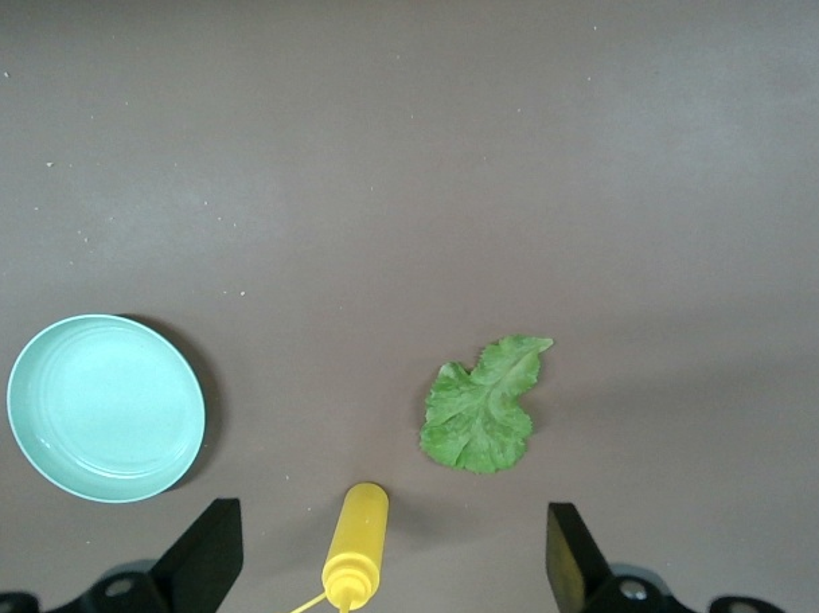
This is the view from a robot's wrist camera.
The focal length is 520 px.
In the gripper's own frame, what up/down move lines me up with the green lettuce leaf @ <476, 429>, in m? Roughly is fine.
Move the gripper 0.09m down.

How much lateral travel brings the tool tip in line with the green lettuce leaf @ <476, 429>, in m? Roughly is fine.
Something like 0.06m to the right.

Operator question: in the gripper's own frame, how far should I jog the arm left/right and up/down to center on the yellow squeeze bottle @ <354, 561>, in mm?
Move 52mm to the left and 163mm down.

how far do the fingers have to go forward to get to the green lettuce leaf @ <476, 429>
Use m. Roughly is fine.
The green lettuce leaf @ <476, 429>: 0.37m.

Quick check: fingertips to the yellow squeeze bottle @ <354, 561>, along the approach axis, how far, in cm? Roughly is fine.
24cm ahead.

